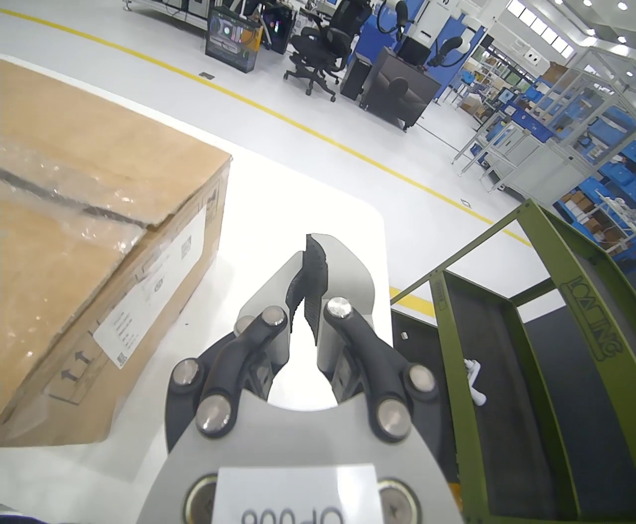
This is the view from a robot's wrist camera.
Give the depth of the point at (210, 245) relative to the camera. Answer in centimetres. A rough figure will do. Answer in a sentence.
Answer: Seen from the camera, the point at (210, 245) lies at a depth of 29 cm.
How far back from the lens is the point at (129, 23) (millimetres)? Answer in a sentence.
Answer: The point at (129, 23) sits 2065 mm from the camera.
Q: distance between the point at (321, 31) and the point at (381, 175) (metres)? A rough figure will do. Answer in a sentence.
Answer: The segment joining the point at (321, 31) and the point at (381, 175) has a length of 1.78 m.
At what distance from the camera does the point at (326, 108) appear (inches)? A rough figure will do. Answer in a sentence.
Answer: The distance from the camera to the point at (326, 108) is 99 in.
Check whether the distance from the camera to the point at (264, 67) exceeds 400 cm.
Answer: Nope.
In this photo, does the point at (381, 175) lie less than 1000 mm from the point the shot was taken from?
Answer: Nope.
